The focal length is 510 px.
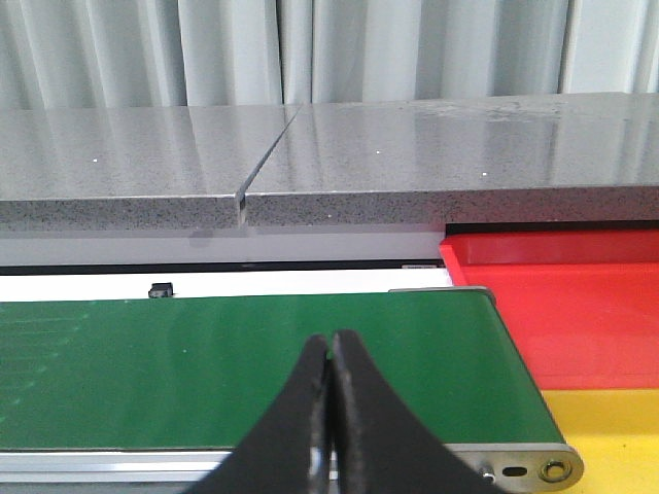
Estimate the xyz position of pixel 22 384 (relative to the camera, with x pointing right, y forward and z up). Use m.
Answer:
(-0.184, 0.309, -0.090)

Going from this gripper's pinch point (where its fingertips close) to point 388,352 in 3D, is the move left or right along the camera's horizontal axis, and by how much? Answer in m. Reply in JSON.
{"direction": "right", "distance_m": 0.036}

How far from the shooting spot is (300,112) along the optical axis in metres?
0.987

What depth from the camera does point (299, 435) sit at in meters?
0.074

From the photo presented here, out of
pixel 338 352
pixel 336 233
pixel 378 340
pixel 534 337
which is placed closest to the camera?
pixel 338 352

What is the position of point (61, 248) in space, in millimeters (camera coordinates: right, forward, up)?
(-303, 584, -16)

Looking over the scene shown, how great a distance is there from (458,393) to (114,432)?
186mm

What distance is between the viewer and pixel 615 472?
0.310 meters

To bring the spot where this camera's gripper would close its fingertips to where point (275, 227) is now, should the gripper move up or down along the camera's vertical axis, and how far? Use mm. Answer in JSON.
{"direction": "up", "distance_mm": 40}

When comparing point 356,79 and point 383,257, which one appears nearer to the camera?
point 383,257

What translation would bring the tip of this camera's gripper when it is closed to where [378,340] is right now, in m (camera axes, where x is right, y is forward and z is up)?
(0.031, 0.217, -0.037)

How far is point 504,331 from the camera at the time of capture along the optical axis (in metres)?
0.337

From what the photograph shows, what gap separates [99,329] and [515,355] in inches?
11.01

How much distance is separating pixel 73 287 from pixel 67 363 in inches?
10.39

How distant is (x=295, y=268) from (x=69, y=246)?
25.7 cm

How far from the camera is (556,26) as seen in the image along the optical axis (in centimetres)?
104.6

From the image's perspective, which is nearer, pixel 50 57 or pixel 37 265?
pixel 37 265

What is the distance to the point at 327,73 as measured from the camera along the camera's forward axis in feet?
3.596

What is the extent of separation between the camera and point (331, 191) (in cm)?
53.1

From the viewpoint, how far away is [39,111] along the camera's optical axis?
1.109 metres

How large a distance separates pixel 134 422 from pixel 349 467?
0.239 meters

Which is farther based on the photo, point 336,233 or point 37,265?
point 37,265

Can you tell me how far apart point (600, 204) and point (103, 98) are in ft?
3.449

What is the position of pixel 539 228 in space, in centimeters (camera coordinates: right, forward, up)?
(22.9, 55.0, 0.6)

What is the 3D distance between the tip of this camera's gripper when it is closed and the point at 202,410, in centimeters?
19.1

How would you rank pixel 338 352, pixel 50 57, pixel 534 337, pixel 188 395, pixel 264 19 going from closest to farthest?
pixel 338 352
pixel 188 395
pixel 534 337
pixel 264 19
pixel 50 57

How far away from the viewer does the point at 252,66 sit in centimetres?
108.7
